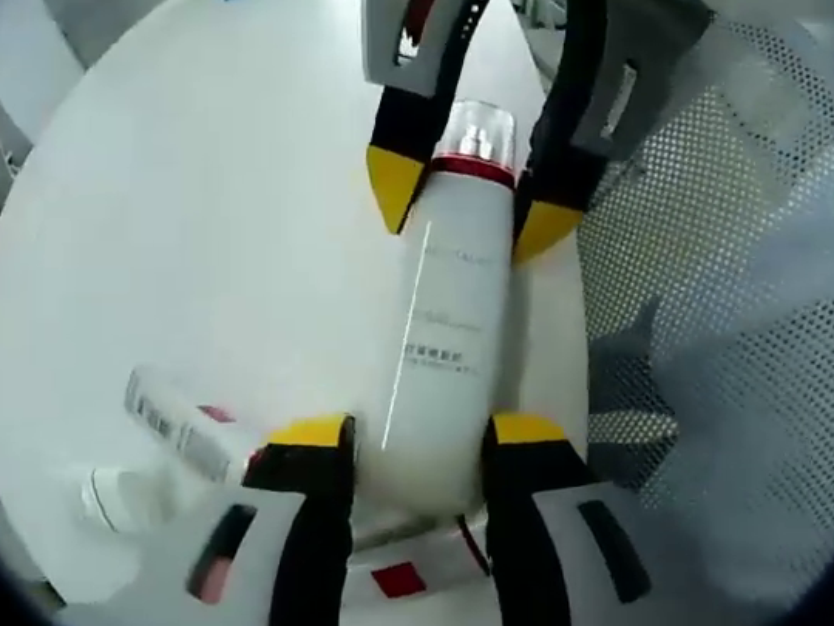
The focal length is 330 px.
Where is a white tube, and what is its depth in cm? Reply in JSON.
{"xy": [423, 427], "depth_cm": 8.7}
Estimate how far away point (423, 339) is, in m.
0.099
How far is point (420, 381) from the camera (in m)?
0.094
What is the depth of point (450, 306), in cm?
10.1
